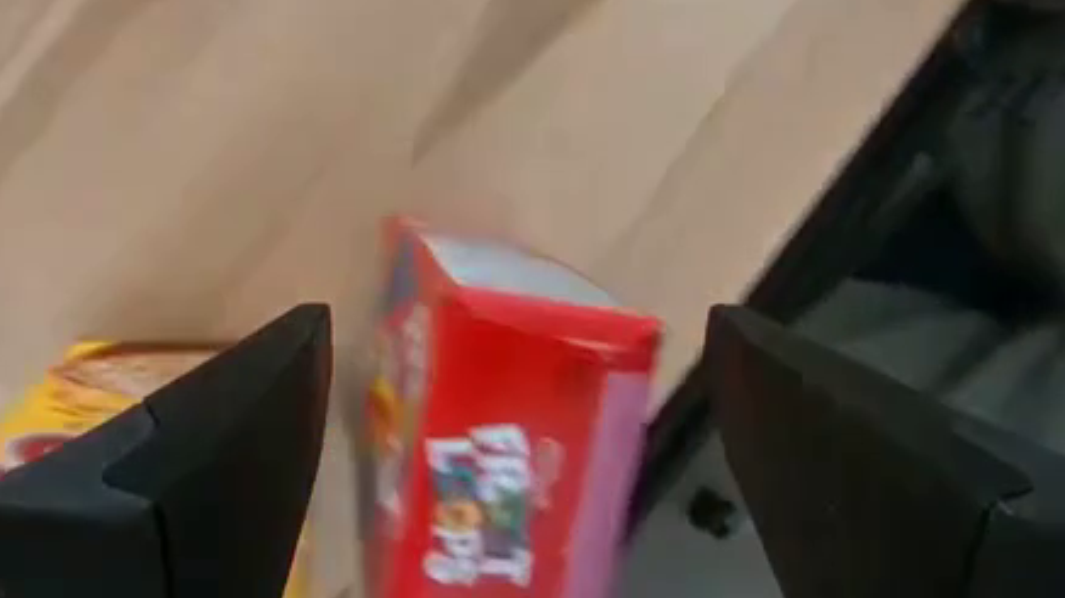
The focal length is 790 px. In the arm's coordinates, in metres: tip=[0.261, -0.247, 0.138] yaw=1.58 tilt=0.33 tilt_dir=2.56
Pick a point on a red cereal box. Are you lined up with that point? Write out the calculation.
Red cereal box: pixel (502, 431)
Going straight down, the gripper lands at: (485, 304)
Error right in the picture ~ 0.003 m
Error up in the picture ~ -0.022 m
Picture right, in the arm's axes = (cos(yaw), sin(yaw)) = (cos(1.58), sin(1.58)) = (-0.009, 1.000)
Picture up, in the arm's axes = (-sin(yaw), cos(yaw)) = (-1.000, -0.009)
Move = error right * picture right + error up * picture up = 0.003 * (-0.009, 1.000) + (-0.022) * (-1.000, -0.009) = (0.022, 0.003) m
Target = tip + move = (0.261, -0.247) + (0.022, 0.003) = (0.283, -0.244) m
Length of the move = sqrt(0.022**2 + 0.003**2) = 0.022 m
Lined up (within 0.02 m)? 0.022 >= 0.02, so no
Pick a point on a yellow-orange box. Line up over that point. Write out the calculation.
Yellow-orange box: pixel (74, 407)
Going straight down, the gripper lands at: (485, 304)
Error right in the picture ~ -0.086 m
Error up in the picture ~ -0.035 m
Picture right, in the arm's axes = (cos(yaw), sin(yaw)) = (cos(1.58), sin(1.58)) = (-0.009, 1.000)
Picture up, in the arm's axes = (-sin(yaw), cos(yaw)) = (-1.000, -0.009)
Move = error right * picture right + error up * picture up = -0.086 * (-0.009, 1.000) + (-0.035) * (-1.000, -0.009) = (0.036, -0.086) m
Target = tip + move = (0.261, -0.247) + (0.036, -0.086) = (0.297, -0.333) m
Length of the move = sqrt(0.036**2 + (-0.086)**2) = 0.093 m
Lined up before moving (within 0.02 m)? 0.093 >= 0.02, so no
